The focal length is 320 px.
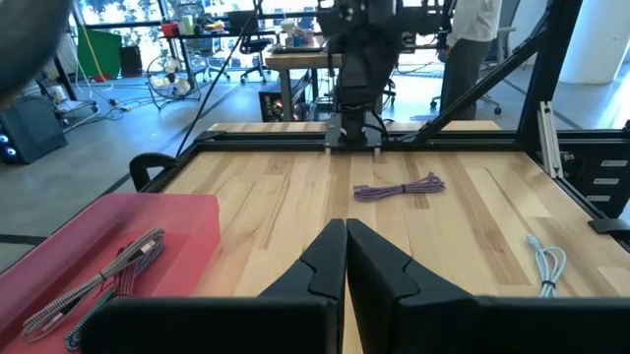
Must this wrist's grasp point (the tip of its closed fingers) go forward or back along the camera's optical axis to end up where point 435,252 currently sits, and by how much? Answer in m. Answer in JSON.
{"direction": "forward", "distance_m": 0.318}

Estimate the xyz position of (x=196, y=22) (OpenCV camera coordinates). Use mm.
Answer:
(-1383, -1814, 3629)

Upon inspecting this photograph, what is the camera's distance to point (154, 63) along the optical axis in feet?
14.594

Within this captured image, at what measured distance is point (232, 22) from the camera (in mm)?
3522

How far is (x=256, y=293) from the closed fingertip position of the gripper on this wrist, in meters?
0.312

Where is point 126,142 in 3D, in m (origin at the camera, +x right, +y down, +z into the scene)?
(-1.904, -0.382, 3.165)

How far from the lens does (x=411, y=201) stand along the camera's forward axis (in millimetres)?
533

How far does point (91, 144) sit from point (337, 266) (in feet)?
12.691

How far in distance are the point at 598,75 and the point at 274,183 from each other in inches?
171.56

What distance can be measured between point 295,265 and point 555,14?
686 mm

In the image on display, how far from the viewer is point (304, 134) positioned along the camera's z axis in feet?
2.565

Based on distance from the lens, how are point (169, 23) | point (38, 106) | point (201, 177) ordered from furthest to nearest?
point (169, 23)
point (38, 106)
point (201, 177)

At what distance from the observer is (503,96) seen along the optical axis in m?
3.447

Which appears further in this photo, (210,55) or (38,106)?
(210,55)

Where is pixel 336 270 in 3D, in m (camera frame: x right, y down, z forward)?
(0.004, 0.020, 0.069)

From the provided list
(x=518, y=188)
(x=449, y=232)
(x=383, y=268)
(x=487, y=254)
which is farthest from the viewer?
(x=518, y=188)

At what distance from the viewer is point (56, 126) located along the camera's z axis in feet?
10.180

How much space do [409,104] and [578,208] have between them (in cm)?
304.5

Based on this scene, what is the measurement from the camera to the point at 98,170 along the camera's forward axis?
2.676m

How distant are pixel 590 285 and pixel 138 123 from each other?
409.9cm

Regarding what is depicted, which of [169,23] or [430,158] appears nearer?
[430,158]

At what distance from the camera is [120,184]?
2.453 metres

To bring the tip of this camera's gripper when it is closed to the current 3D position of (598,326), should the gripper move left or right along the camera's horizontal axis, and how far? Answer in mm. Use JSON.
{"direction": "right", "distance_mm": 22}

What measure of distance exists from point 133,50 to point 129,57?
0.411ft

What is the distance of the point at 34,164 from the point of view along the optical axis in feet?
9.336

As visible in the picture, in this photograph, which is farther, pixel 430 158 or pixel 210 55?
pixel 210 55

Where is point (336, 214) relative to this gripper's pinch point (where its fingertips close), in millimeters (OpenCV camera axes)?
(20, 36, 403)
